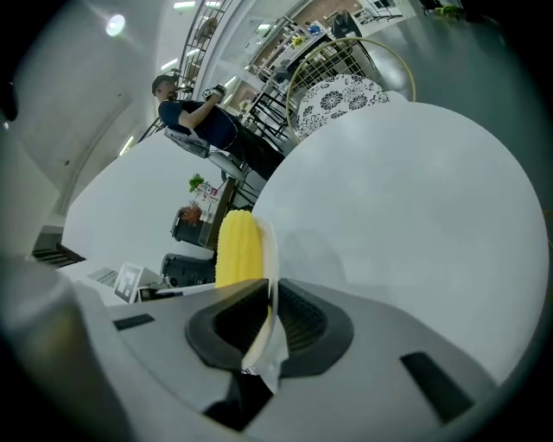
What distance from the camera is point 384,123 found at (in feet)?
0.438

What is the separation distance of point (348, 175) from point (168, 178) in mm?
3168

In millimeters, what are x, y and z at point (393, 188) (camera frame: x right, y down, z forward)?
(133, -34, 116)

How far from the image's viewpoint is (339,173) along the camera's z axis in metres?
0.185

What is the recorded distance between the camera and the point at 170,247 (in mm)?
2085

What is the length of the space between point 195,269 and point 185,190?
1595 millimetres

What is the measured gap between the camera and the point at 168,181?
7.180ft

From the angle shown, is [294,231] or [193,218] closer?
[294,231]

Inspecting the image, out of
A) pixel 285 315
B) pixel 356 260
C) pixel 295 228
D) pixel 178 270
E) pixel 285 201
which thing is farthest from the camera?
pixel 178 270

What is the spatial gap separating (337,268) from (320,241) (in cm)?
4.5

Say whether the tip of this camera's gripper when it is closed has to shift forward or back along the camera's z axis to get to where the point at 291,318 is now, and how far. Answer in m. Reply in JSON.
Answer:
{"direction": "back", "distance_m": 0.020}

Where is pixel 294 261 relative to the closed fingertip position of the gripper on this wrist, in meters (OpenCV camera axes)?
(0.037, 0.016, 0.098)

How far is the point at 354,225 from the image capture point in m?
0.146

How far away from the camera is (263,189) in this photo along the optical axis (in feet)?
1.180

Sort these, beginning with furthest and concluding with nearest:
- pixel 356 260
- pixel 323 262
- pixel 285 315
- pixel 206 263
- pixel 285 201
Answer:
pixel 206 263, pixel 285 201, pixel 323 262, pixel 356 260, pixel 285 315

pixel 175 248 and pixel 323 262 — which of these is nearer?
pixel 323 262

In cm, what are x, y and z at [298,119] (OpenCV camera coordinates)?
(11.2, -48.7, 54.9)

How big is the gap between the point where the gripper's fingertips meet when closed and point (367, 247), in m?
0.112

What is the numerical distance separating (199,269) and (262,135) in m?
2.392

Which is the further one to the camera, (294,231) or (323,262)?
(294,231)

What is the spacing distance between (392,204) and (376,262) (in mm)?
65

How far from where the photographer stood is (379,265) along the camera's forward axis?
109mm

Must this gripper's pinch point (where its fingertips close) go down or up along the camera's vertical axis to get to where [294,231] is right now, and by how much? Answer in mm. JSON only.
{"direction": "up", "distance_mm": 30}

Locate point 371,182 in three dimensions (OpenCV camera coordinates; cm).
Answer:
(12.1, -4.5, 14.0)

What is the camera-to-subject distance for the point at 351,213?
15.4cm

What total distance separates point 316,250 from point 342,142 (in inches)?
7.30

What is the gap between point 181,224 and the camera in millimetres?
1847
